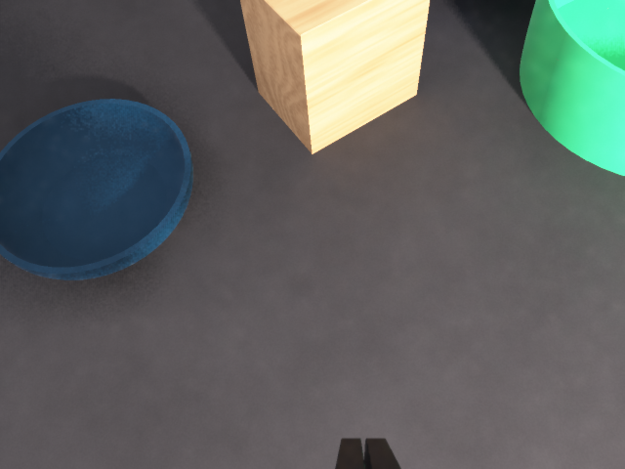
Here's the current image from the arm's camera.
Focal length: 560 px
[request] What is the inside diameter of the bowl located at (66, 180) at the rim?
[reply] 0.091 meters
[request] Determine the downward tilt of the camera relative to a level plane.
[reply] 60°
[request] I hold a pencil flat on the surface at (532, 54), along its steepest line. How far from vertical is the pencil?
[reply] 3°
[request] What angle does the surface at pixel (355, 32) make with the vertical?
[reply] 0°
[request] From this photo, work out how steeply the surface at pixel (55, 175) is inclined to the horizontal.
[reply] 31°
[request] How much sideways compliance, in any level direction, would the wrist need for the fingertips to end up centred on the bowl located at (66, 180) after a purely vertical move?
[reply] 0.179 meters
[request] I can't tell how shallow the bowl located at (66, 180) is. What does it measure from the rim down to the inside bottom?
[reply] 0.022 meters
